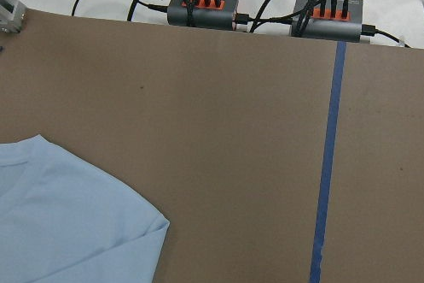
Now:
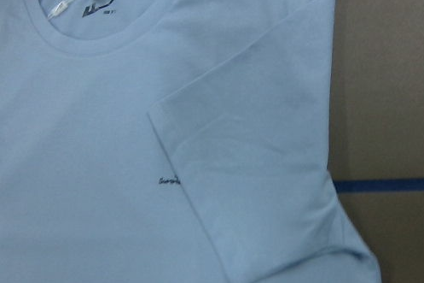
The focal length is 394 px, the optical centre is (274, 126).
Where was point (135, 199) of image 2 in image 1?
out of view
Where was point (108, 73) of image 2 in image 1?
out of view
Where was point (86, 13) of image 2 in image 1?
out of view
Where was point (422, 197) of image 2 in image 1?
out of view
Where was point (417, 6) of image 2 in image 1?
[230, 261]
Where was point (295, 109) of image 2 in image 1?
out of view
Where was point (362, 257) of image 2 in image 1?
out of view
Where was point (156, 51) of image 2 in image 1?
out of view
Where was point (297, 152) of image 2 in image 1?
out of view
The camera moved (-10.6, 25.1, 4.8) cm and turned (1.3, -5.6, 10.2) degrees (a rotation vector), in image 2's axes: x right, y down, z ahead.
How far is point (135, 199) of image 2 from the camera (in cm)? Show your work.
Same point in image 1: out of view, so can't triangulate
Depth by eye ≈ 34.8 cm
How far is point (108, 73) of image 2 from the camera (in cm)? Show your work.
Same point in image 1: out of view, so can't triangulate
Depth by eye ≈ 38.9 cm
